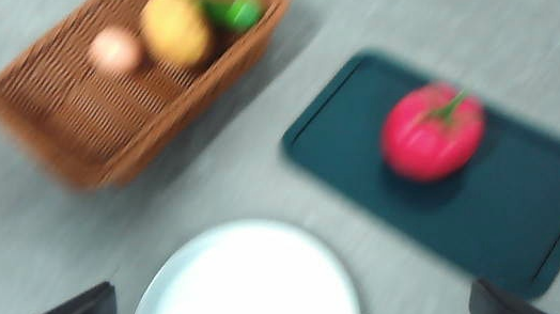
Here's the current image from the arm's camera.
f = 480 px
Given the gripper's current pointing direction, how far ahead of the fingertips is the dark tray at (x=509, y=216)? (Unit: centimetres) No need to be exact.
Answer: The dark tray at (x=509, y=216): 27 cm.
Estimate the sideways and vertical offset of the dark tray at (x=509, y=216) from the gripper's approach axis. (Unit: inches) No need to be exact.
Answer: Aligning the claw with the dark tray at (x=509, y=216) in the end effector's frame takes 7 in to the right and 4 in down.
